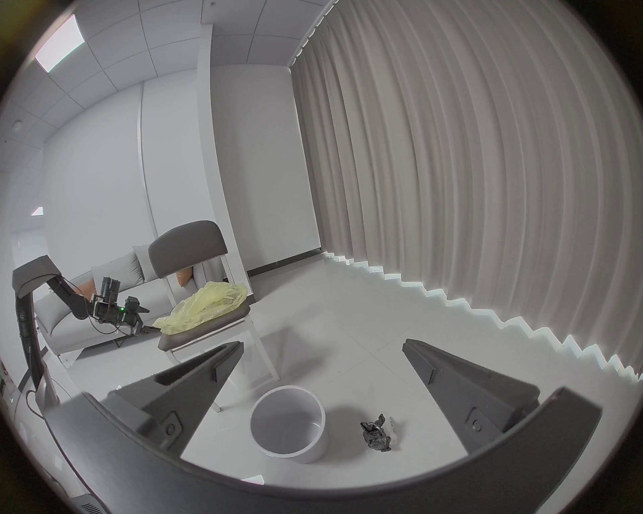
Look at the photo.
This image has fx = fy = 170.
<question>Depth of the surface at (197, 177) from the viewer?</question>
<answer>140.1 centimetres</answer>
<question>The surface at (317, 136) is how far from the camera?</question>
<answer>177.4 centimetres</answer>
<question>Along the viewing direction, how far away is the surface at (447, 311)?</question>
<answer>94.3 centimetres</answer>
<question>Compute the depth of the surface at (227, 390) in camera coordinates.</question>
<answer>68.2 centimetres</answer>
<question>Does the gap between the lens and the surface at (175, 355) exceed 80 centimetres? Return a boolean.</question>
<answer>False</answer>
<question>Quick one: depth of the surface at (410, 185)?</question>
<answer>108.9 centimetres</answer>
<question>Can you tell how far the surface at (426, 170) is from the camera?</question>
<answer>91.6 centimetres</answer>
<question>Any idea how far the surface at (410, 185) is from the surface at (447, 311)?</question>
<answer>88.6 centimetres</answer>
